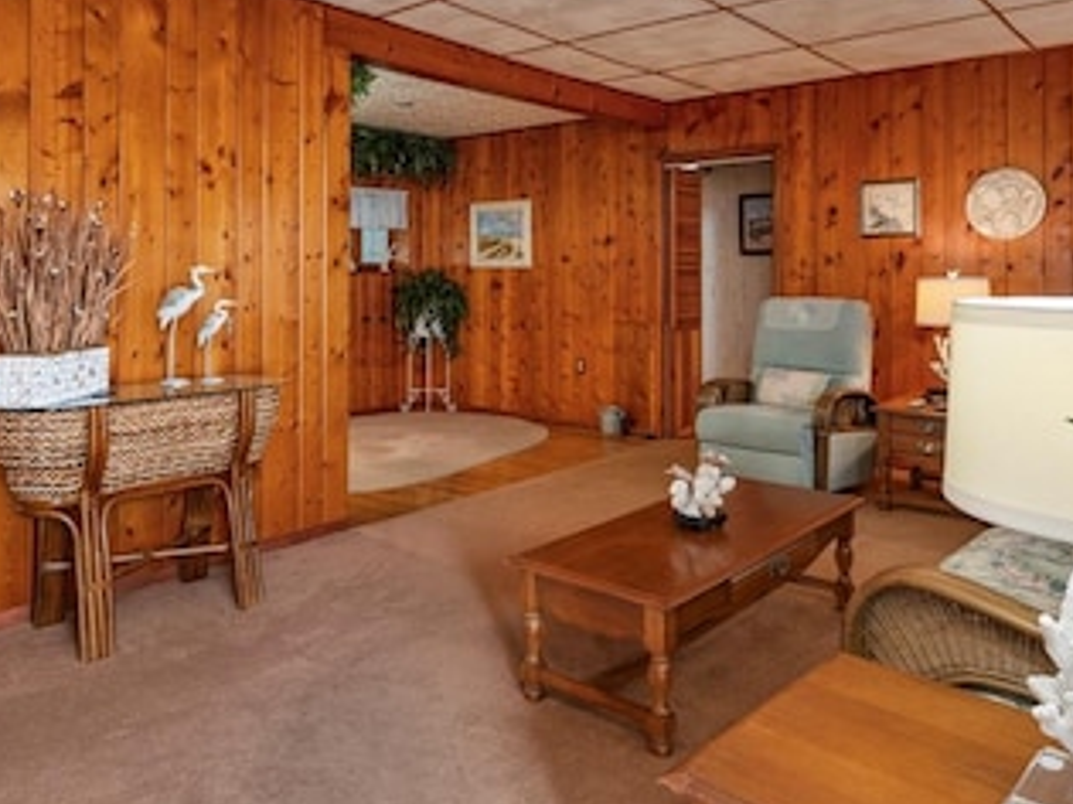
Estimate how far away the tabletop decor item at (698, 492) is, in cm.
273.3
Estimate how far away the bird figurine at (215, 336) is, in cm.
336.5
